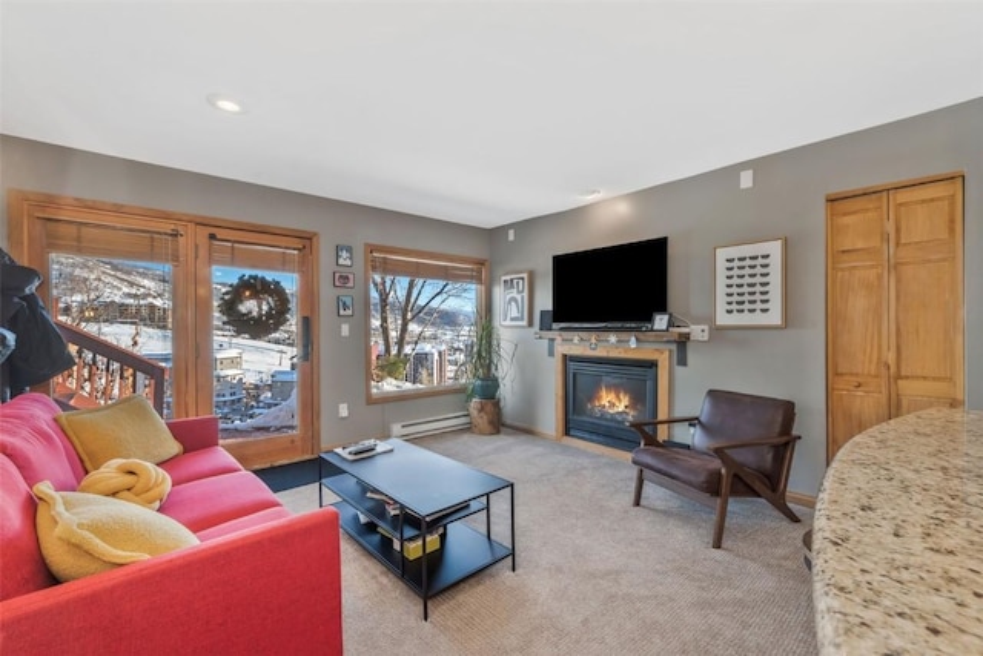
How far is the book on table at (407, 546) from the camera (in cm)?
211.5
